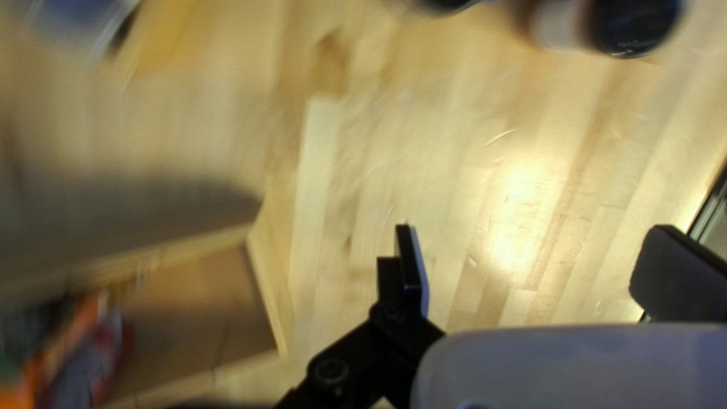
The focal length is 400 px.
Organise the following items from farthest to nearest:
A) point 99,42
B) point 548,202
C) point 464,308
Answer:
point 464,308
point 548,202
point 99,42

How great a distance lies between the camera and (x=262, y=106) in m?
0.32

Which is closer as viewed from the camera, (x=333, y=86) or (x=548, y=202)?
(x=333, y=86)

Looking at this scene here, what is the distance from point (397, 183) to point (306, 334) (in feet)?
0.61

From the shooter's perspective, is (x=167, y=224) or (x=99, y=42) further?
(x=167, y=224)

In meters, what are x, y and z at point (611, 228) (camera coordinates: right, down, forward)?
(0.241, 0.015, 0.384)

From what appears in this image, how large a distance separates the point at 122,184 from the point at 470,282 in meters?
0.33

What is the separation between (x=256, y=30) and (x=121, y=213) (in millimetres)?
197

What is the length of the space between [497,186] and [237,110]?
0.766ft

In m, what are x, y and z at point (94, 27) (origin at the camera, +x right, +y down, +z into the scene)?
(-0.139, -0.096, 0.207)

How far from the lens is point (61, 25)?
20.0 cm

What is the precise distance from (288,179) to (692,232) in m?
0.39

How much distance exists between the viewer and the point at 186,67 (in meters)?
0.31

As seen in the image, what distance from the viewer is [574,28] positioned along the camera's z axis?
0.24 m

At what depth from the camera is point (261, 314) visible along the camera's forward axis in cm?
39.0

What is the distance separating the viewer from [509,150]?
347mm

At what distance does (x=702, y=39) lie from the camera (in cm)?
31.8

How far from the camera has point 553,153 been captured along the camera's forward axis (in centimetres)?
35.0

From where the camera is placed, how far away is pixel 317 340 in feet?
1.37

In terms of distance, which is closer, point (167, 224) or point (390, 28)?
point (390, 28)

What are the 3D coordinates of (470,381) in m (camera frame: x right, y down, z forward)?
(0.019, 0.030, 0.071)

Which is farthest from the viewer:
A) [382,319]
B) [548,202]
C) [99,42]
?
[548,202]

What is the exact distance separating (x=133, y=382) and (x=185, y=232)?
149 millimetres
